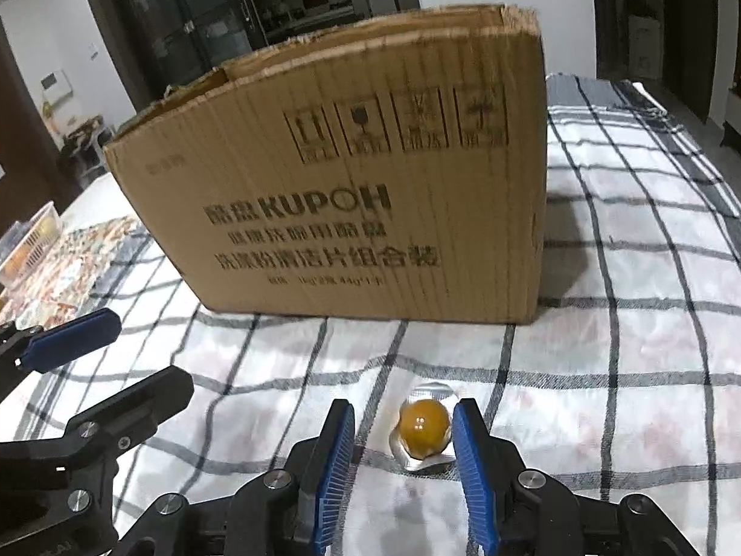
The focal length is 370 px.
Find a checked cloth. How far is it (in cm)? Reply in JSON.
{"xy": [664, 371], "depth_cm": 16.2}
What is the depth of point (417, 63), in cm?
10.1
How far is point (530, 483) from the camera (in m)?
0.08
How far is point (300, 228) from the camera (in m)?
0.17
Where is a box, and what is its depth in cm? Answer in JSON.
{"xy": [362, 169], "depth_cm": 13.9}
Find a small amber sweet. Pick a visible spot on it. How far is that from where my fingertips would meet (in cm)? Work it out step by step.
Where the fingertips would meet: at (406, 412), depth ≈ 12.9 cm
Small amber sweet: at (422, 425), depth ≈ 16.4 cm
Ahead = object depth - fingertip depth = 16.4 - 12.9 = 3.5 cm
Right of the fingertips ≈ 0.8 cm
Down from the fingertips ≈ 1.6 cm
Total distance = √(ahead² + right² + down²) = √(3.5² + 0.8² + 1.6²) = 3.9 cm
